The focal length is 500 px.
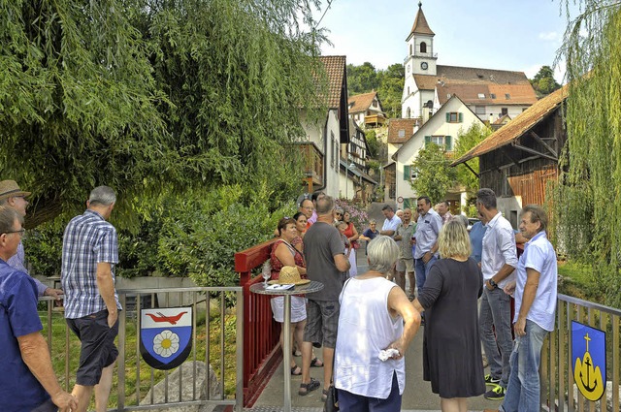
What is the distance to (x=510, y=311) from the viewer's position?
5.60m

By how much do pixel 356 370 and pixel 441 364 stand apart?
859 mm

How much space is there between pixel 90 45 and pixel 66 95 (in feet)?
2.86

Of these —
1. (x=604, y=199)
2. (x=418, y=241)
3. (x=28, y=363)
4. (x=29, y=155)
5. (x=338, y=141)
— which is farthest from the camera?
(x=338, y=141)

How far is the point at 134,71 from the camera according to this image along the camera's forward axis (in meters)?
4.57

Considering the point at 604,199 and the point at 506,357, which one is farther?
the point at 604,199

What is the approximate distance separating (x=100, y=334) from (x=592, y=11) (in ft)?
24.6

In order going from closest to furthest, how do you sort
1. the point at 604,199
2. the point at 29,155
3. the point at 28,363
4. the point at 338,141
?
the point at 28,363, the point at 29,155, the point at 604,199, the point at 338,141

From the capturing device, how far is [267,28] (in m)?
6.01

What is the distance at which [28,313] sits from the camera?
247 cm

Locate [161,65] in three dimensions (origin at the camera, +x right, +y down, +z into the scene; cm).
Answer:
(-168, -159, 561)

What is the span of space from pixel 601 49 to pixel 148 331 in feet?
22.6

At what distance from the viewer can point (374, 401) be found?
3180 mm

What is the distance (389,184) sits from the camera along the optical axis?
2655 inches

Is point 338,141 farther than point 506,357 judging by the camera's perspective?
Yes

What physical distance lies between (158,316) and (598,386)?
338 cm

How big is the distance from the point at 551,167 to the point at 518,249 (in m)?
17.4

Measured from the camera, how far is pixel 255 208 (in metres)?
11.8

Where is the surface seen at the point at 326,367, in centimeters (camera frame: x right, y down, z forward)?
(16, 159, 487)

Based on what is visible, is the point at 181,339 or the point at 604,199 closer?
the point at 181,339

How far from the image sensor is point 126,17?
5016 millimetres

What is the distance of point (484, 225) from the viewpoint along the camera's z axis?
577 cm

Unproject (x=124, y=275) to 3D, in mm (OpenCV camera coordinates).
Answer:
(-4517, 1698, 12055)
